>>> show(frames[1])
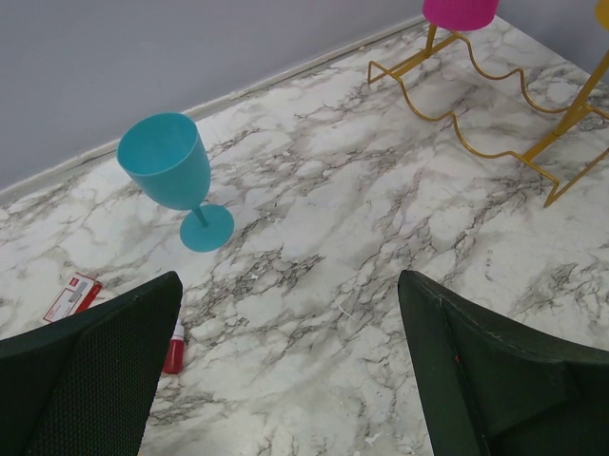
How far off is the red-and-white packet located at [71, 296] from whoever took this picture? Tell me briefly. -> Depth: 45.3 centimetres.
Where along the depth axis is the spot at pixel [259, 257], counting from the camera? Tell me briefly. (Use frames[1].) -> The depth is 48.2 centimetres.
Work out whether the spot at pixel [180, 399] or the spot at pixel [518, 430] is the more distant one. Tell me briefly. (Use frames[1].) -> I'd go with the spot at pixel [180, 399].
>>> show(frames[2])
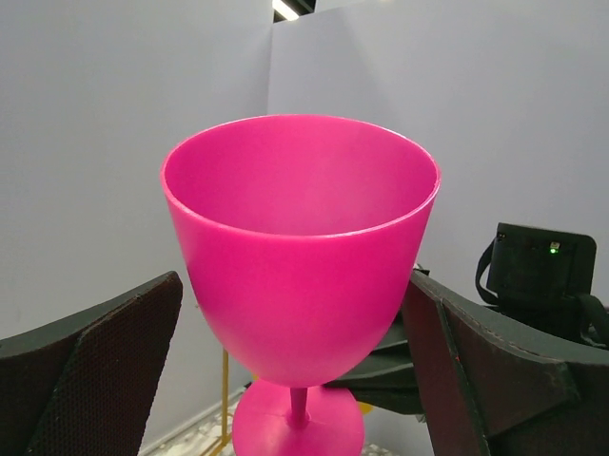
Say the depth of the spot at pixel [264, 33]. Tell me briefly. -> It's roughly 89.8 centimetres from the lens.
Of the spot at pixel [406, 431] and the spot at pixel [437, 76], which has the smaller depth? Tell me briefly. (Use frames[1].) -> Should be the spot at pixel [406, 431].
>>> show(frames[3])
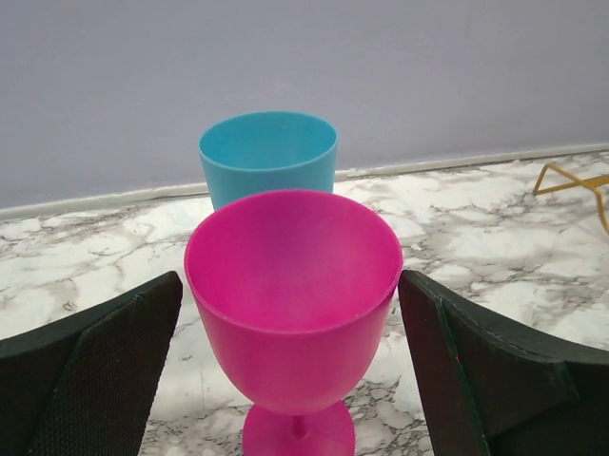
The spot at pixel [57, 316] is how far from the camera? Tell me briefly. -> Around 32.2 centimetres.
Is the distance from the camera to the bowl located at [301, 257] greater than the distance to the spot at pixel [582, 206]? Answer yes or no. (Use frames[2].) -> no
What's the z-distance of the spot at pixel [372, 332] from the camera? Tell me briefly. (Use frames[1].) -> Maybe 42.4 centimetres.
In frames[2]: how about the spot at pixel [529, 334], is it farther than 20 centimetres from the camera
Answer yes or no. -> no
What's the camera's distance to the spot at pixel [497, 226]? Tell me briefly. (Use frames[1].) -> Looks like 48.2 centimetres.
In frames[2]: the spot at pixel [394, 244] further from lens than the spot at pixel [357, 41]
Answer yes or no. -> no
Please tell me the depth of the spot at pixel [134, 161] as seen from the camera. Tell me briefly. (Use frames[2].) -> Somewhere near 65.1 centimetres.
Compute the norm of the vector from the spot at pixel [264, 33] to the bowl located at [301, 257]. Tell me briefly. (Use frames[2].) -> Roughly 95.3 centimetres in a straight line.
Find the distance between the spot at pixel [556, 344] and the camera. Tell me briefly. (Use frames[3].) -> Close to 7.4 centimetres.
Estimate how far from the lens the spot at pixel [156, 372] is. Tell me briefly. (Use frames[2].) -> I'd estimate 12.4 centimetres.
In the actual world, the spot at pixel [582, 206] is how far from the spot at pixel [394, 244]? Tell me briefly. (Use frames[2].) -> About 66.0 centimetres, straight-line.
